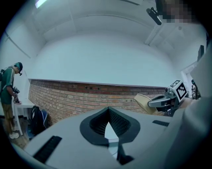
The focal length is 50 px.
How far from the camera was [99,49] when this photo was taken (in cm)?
81.3

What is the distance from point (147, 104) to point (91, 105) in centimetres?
69.7

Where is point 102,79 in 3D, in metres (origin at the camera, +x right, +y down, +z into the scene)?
(-0.052, -0.063, 0.668)

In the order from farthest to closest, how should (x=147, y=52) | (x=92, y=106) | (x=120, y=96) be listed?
(x=147, y=52) → (x=120, y=96) → (x=92, y=106)

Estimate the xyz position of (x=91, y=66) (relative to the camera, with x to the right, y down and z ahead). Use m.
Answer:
(-0.219, -0.257, 0.705)

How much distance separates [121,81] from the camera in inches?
26.80

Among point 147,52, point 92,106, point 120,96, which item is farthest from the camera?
point 147,52

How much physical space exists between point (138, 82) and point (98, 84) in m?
0.607

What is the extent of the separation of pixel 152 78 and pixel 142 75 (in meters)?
0.248

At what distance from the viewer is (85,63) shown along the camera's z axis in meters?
0.715

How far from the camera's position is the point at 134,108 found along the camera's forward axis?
2.368 ft

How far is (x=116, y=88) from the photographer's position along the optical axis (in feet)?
2.607

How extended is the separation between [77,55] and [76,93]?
2.150 feet

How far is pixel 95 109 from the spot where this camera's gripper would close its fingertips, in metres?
0.685

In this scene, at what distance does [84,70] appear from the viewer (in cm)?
68.3

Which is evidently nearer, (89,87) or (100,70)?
(100,70)

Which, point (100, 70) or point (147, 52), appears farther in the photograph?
point (147, 52)

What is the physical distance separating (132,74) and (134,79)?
8.6 centimetres

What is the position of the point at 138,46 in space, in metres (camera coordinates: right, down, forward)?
(0.795, -0.947, 0.962)

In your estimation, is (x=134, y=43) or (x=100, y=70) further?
(x=134, y=43)

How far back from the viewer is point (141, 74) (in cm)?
74.4

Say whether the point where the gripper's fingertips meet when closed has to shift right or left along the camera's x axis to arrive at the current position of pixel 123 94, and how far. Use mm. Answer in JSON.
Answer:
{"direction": "right", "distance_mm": 267}

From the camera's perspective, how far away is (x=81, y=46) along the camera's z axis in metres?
0.815

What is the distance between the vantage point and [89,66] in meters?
0.706

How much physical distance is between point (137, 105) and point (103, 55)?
1.021 m

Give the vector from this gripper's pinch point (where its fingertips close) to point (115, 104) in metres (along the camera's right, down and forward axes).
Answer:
(0.120, 0.260, 0.616)

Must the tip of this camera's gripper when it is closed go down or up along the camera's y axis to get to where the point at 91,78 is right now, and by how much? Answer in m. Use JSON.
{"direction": "up", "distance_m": 0.136}
